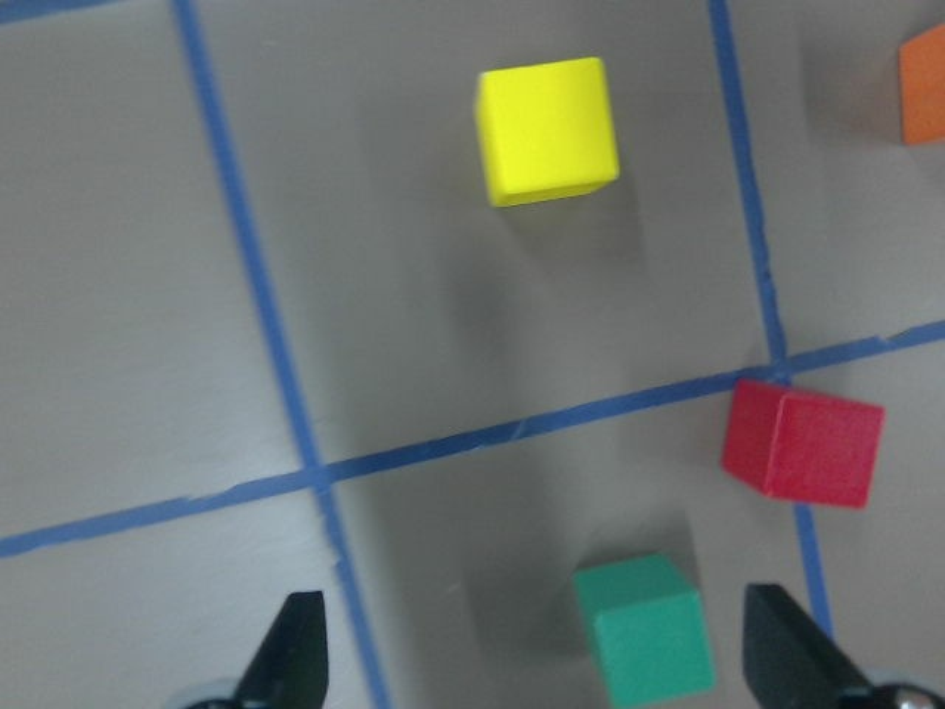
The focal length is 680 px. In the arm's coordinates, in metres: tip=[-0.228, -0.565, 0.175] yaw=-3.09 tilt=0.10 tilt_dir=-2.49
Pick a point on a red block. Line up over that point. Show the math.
Red block: pixel (805, 446)
Going straight down, the gripper lands at: (475, 450)
Offset right in the picture ≈ 0.144 m
Offset up in the picture ≈ 0.006 m
Picture right, in the arm's axes = (cos(yaw), sin(yaw)) = (cos(-3.09), sin(-3.09)) = (-0.999, -0.052)
Picture up, in the arm's axes = (-sin(yaw), cos(yaw)) = (0.052, -0.999)
Move = offset right × picture right + offset up × picture up = 0.144 × (-0.999, -0.052) + 0.006 × (0.052, -0.999) = (-0.144, -0.013) m
New position = tip + move = (-0.228, -0.565) + (-0.144, -0.013) = (-0.372, -0.578) m
Length of the move = √((-0.144)² + (-0.013)²) = 0.145 m
Lined up to begin with (within 0.02 m)? 0.145 ≥ 0.02, so no
